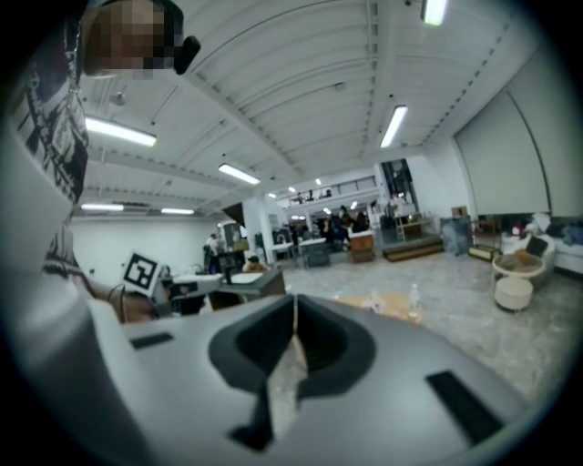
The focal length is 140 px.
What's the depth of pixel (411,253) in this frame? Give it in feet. ~9.0 ft
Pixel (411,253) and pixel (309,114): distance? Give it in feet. ~12.1 ft
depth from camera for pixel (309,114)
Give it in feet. ~5.8 ft
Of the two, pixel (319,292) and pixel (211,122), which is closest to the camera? pixel (211,122)
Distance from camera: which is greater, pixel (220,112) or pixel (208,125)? pixel (208,125)
